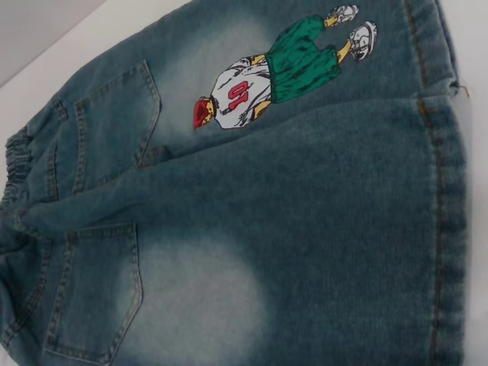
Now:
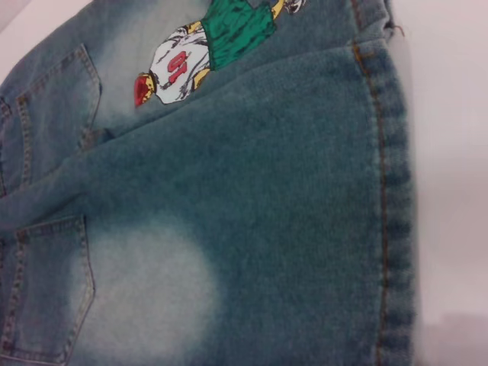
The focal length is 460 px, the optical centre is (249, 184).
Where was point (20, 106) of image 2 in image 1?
[78, 111]
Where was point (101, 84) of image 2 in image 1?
[161, 101]
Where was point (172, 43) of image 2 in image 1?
[235, 71]
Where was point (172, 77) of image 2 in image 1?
[232, 104]
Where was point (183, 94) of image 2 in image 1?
[242, 121]
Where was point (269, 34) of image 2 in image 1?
[333, 77]
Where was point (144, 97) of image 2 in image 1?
[204, 120]
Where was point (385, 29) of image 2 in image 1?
[450, 87]
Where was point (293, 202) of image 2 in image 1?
[347, 236]
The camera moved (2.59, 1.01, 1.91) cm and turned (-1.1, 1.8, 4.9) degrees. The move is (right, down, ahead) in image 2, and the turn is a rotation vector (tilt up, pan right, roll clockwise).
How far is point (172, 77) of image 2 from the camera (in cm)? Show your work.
Match in image 1: (232, 104)
Lens distortion: small
Without the rotation = (232, 104) rotated by (1.1, -1.8, -4.9) degrees = (210, 97)
Parallax in x = 210 − 172 = 38 px
Pixels from centre = 210 − 249 = -39 px
Depth = (focal length × move right − pixels from centre × move ahead) / parallax = (460 × 2.59 − (-39) × 1.91) / 38 = (1191.4 − (-74.49)) / 38 = 1265.89 / 38 = 33.3 cm
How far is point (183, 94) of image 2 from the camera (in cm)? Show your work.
Match in image 1: (242, 121)
Lens distortion: small
Without the rotation = (242, 121) rotated by (1.1, -1.8, -4.9) degrees = (222, 113)
Parallax in x = 222 − 183 = 39 px
Pixels from centre = 222 − 249 = -27 px
Depth = (focal length × move right − pixels from centre × move ahead) / parallax = (460 × 2.59 − (-27) × 1.91) / 39 = (1191.4 − (-51.57)) / 39 = 1242.97 / 39 = 31.9 cm
